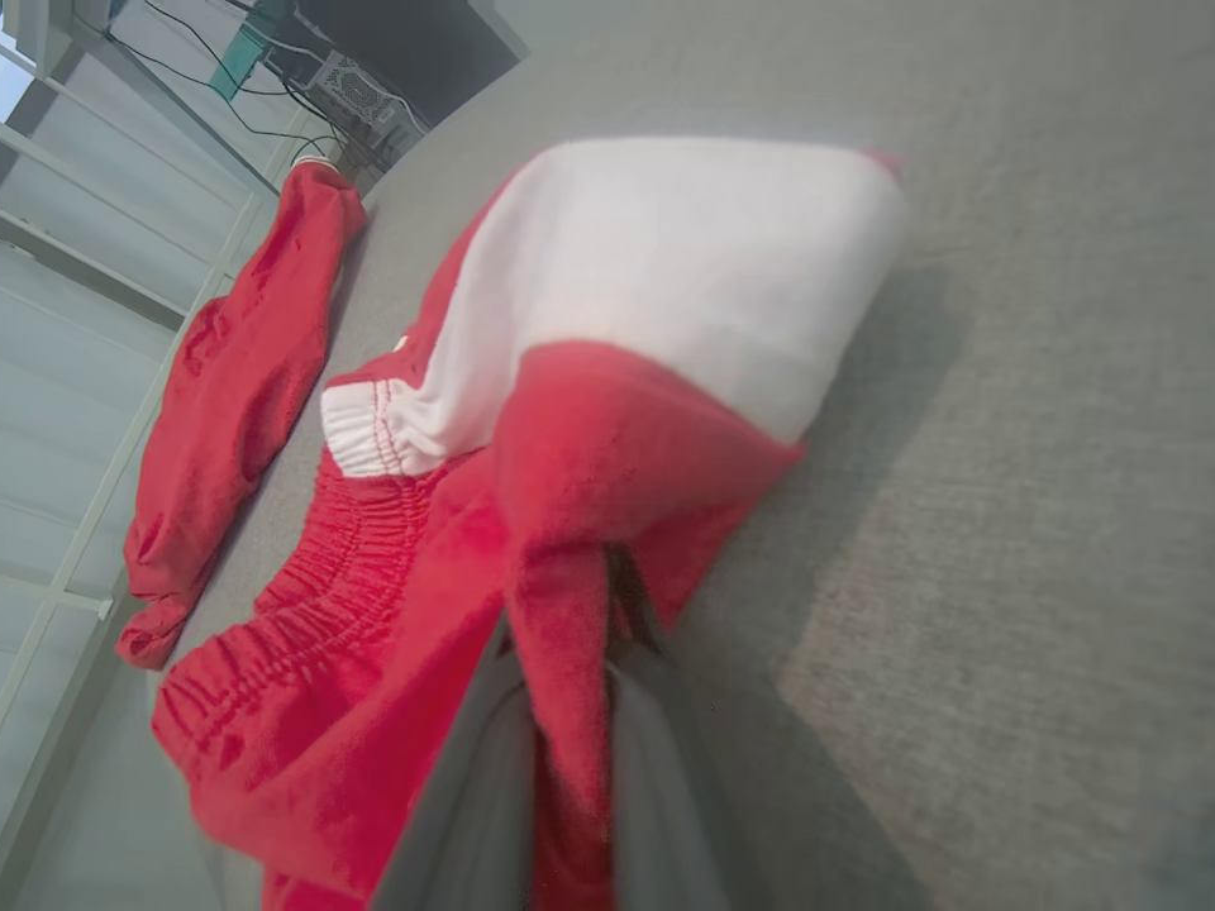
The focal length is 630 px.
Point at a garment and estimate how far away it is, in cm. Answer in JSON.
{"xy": [251, 352], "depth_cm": 35.2}
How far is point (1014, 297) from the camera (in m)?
0.104
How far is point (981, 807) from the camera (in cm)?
7.8
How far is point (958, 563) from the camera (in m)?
0.092
